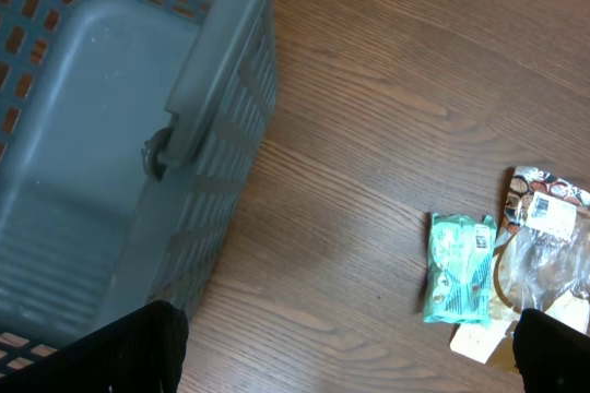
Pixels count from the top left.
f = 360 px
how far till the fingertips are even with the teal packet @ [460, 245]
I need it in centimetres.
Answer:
Still 25.6 centimetres.
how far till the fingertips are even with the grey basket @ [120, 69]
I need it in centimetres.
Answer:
Still 33.2 centimetres.
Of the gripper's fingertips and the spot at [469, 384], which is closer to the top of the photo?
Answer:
The gripper's fingertips are nearer the top of the photo than the spot at [469, 384].
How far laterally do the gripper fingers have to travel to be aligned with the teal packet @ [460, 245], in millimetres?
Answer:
It comes to 125 millimetres to the right.
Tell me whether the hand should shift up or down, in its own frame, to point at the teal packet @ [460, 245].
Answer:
It's down in the gripper's frame.
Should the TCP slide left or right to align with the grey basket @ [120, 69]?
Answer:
Left, as far as I can tell.
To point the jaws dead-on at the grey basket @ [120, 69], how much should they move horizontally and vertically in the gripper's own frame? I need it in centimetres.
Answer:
It's 24.5 centimetres to the left and 3.0 centimetres up in the gripper's frame.
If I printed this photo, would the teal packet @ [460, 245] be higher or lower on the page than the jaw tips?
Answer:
In the photo, the teal packet @ [460, 245] appears higher than the jaw tips.
